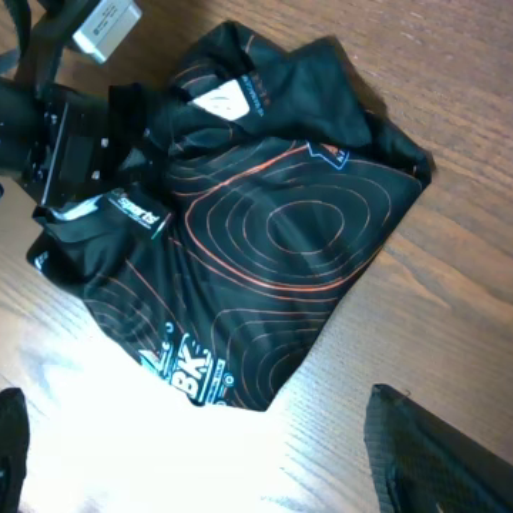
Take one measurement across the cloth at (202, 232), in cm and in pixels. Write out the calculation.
Physical size ~ 26.5 cm
Edges: (122, 345), (335, 45)
Apparent size = sqrt((335 - 122)**2 + (345 - 45)**2) = 368 px
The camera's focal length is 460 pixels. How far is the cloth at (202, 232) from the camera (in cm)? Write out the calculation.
Depth = focal length * physical size / apparent size = 460 * 26.5 / 368 = 33.1 cm
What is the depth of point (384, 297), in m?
0.317
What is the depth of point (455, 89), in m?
0.283
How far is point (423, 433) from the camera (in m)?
0.072
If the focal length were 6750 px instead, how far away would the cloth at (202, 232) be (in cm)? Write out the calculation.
Depth = focal length * physical size / apparent size = 6750 * 26.5 / 368 = 486.1 cm
